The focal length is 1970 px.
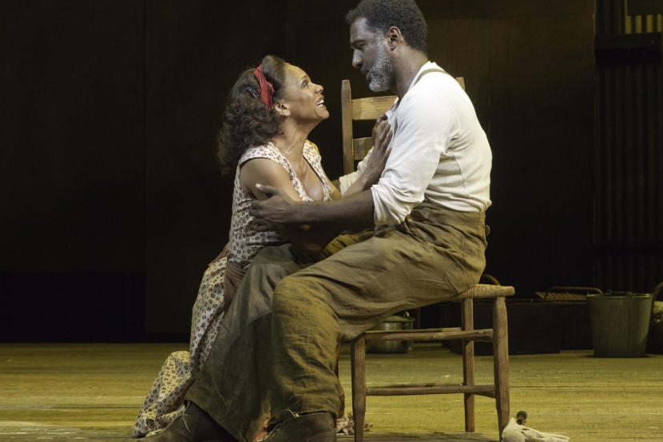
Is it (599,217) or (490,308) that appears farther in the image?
(599,217)

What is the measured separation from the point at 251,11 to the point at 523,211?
91.3 inches

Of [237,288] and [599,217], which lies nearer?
[237,288]

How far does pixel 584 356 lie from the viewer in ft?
37.1

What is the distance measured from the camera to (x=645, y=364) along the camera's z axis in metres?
10.5

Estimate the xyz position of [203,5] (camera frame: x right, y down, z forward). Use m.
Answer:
(-0.88, -1.48, 13.52)

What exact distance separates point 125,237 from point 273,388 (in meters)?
8.42

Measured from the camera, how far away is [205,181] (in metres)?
13.5

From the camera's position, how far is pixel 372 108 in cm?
715

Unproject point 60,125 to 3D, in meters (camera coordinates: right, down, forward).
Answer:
(-1.88, -0.66, 13.63)

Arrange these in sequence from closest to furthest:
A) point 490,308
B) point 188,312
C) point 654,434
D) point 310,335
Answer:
point 310,335
point 654,434
point 490,308
point 188,312

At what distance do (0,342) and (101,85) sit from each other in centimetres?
197

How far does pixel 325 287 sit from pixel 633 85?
8818 mm

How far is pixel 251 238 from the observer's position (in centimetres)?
624

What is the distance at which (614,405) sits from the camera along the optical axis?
7.63 meters

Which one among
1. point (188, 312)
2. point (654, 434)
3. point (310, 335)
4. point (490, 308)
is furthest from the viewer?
point (188, 312)

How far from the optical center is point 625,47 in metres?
13.7

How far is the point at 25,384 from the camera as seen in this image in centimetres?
941

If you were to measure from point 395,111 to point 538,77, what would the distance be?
7.18 meters

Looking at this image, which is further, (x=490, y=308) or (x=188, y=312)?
(x=188, y=312)

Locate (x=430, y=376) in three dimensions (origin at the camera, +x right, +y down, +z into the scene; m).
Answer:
(0.49, 0.77, 9.73)

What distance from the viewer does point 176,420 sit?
5.83 meters

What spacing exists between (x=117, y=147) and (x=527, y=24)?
2.94 meters
